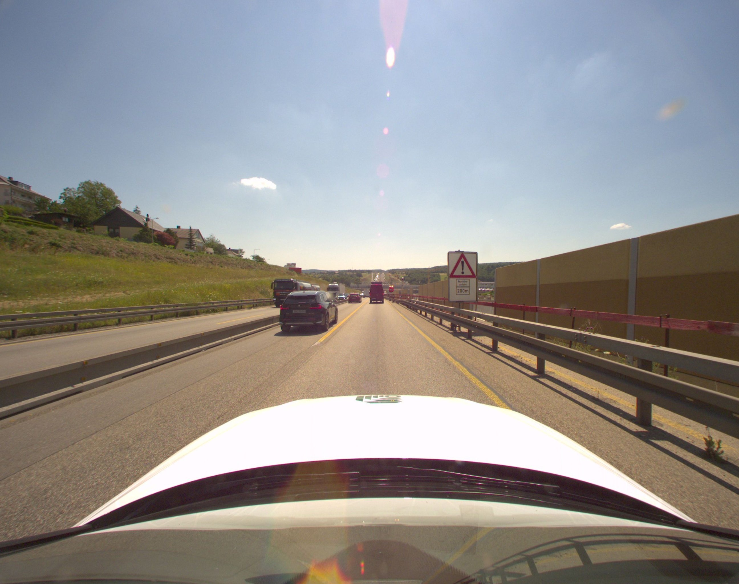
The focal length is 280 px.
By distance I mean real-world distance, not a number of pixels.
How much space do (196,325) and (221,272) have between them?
48.4 meters

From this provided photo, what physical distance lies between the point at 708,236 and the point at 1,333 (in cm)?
2147

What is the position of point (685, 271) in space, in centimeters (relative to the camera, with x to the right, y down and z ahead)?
(797, -47, 709)

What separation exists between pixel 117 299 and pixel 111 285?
1113cm

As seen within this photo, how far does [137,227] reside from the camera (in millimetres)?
64782

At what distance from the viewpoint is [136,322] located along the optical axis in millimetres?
15092

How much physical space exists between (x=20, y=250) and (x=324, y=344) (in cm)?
4156

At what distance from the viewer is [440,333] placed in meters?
10.2

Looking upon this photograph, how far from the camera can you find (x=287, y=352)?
7116mm

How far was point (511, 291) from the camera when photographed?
642 inches

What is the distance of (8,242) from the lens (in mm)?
29503

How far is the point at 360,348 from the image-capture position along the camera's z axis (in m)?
7.46

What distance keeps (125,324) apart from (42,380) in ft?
42.1

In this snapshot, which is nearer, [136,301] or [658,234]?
[658,234]

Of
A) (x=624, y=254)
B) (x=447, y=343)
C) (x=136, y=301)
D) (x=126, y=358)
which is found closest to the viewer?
(x=126, y=358)

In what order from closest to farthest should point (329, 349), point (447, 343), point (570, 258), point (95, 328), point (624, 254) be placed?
point (329, 349) → point (447, 343) → point (624, 254) → point (570, 258) → point (95, 328)

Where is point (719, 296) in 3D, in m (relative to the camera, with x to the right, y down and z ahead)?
(7.95, 0.13, 6.37)

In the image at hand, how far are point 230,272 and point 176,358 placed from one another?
201 ft

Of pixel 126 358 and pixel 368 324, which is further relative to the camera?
pixel 368 324

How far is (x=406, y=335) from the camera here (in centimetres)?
971

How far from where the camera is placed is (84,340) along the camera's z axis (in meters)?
9.63

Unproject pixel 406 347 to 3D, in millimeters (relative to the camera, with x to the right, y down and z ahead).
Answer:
(890, 1550, 7611)

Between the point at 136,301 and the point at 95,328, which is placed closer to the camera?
the point at 95,328
